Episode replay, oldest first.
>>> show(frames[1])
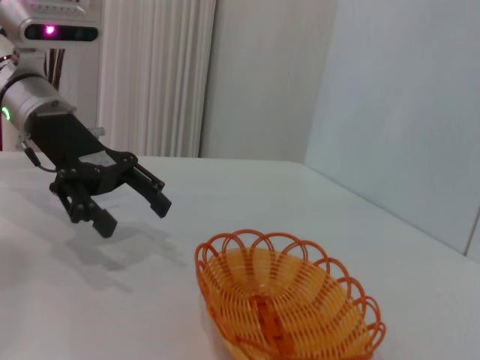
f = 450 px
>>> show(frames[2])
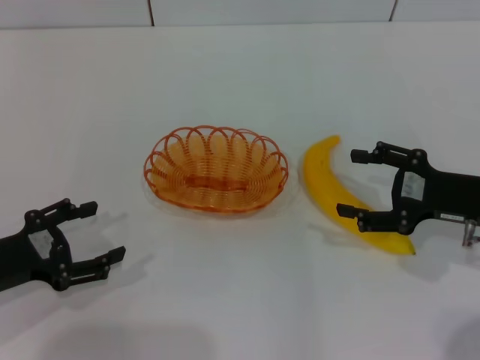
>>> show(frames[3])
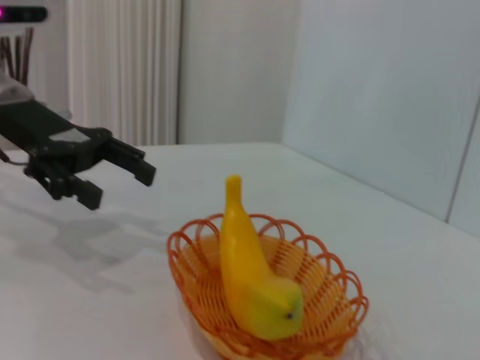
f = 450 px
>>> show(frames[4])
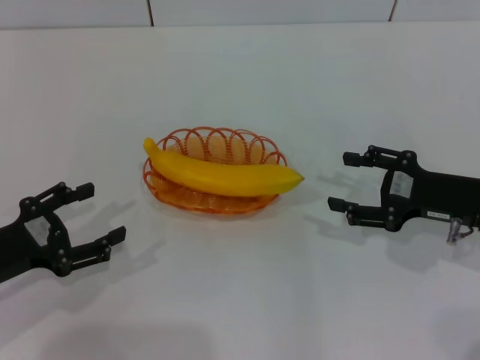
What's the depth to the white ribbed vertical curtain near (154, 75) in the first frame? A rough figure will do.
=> roughly 71 inches
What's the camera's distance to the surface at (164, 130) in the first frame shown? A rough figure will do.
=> roughly 74 inches
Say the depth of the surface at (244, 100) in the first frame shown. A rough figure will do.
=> roughly 61 inches
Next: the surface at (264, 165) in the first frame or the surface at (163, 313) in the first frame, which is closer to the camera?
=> the surface at (163, 313) in the first frame
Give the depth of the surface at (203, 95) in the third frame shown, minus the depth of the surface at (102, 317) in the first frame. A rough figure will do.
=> 52 inches
